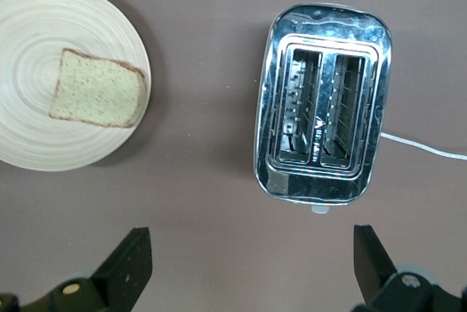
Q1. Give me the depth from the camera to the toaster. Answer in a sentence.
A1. The camera is 0.424 m from the toaster.

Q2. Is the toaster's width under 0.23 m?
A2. yes

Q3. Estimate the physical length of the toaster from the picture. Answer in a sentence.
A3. That's around 0.246 m.

